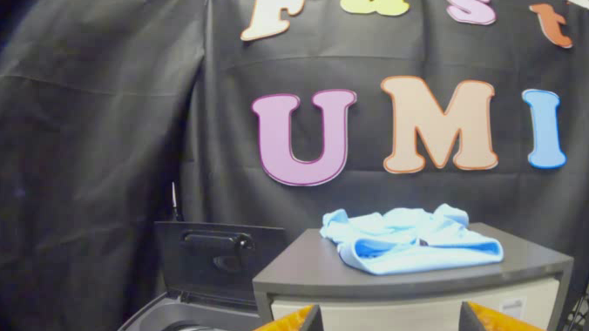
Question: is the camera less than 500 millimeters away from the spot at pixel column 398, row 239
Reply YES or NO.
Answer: YES.

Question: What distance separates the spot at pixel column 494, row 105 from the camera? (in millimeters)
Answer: 662 millimeters, roughly.

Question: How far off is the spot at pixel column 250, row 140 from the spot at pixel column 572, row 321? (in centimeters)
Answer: Looks like 148.5 centimeters.

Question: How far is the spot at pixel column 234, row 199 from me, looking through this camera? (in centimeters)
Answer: About 86.5 centimeters.

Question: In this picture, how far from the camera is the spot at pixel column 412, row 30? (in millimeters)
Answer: Around 735 millimeters.

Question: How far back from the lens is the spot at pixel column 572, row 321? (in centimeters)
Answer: Approximately 55.8 centimeters.

